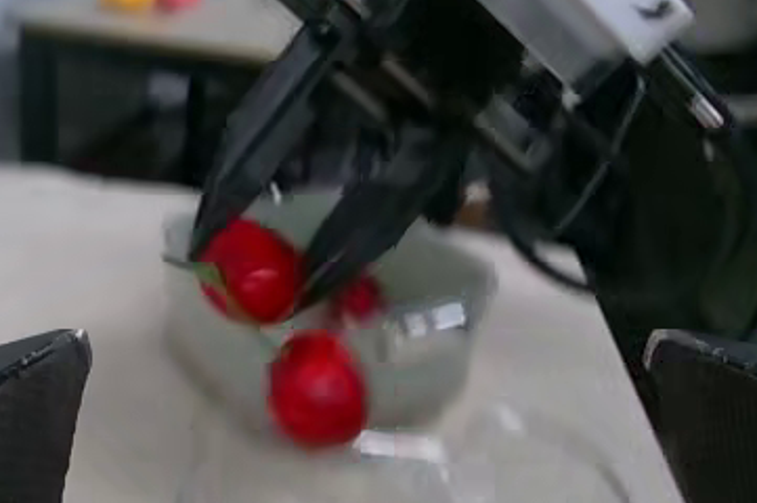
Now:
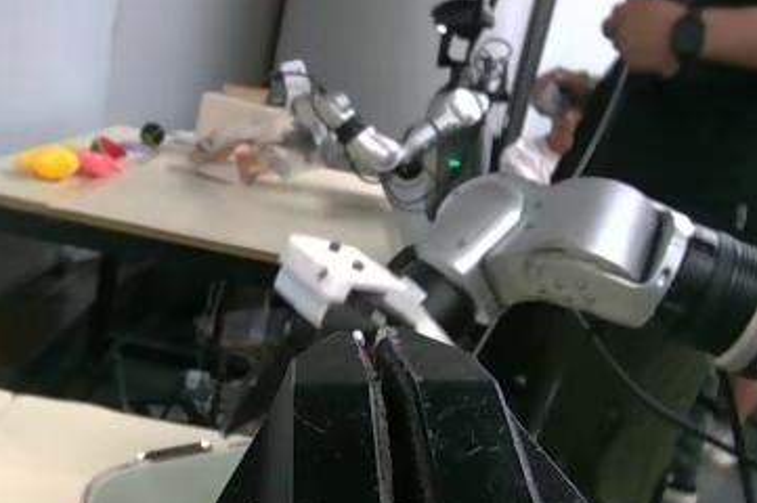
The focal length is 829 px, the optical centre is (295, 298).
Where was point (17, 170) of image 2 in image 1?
[96, 4]
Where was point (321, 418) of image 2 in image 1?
on the gripper
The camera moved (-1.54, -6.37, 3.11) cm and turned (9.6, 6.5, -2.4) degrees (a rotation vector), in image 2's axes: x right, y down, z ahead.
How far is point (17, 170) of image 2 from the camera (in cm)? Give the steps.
Match in image 1: (96, 4)
Lens distortion: small
Without the rotation = (96, 4) rotated by (-9.6, -6.5, 2.4) degrees = (14, 136)
Disparity in y = 136 - 170 = -34 px
Pixels from centre = 136 - 298 = -162 px
Depth = (focal length * move down - pixels from centre * move ahead) / disparity = (829 * (-6.37) - (-162) * 3.11) / (-34) = (-5280.73 - (-503.82)) / (-34) = -4776.91 / (-34) = 140.5 cm
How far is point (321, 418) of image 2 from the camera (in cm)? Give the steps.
Match in image 1: it moves with the camera, so can't triangulate
Depth ~ 7.1 cm
